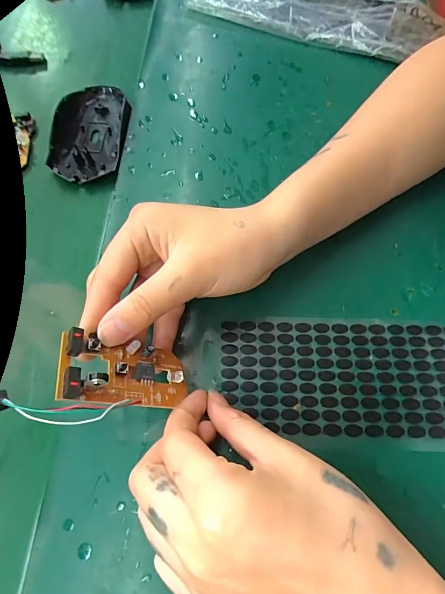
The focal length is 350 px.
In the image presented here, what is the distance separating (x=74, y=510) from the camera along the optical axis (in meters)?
0.195

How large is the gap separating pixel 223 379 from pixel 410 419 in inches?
4.54

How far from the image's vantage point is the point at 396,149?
0.239m

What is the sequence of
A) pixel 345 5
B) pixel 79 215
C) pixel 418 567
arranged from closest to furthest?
1. pixel 418 567
2. pixel 79 215
3. pixel 345 5

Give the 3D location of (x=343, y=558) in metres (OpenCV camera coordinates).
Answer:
(0.046, 0.099, 0.132)

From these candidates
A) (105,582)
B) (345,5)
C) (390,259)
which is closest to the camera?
(105,582)

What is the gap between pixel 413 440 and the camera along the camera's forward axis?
0.205 m

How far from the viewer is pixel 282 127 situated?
1.021 ft

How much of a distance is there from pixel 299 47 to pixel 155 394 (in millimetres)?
371

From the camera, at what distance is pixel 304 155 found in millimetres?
296

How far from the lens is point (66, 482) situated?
20.0 centimetres

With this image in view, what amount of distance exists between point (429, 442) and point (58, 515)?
216mm

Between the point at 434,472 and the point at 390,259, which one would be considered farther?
the point at 390,259

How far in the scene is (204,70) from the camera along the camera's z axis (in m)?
0.341

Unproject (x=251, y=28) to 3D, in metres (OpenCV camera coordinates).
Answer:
(0.031, -0.286, 0.371)

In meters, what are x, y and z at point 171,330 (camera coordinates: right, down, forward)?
(-0.031, 0.021, 0.214)

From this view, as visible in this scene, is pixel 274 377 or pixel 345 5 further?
pixel 345 5

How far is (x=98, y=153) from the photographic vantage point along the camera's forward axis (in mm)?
312

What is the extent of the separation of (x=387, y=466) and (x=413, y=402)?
4.2 centimetres

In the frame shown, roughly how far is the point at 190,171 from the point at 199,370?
0.548 feet

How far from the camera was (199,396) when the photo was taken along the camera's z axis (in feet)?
0.659

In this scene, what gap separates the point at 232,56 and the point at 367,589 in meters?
0.419

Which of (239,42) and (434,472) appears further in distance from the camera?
(239,42)
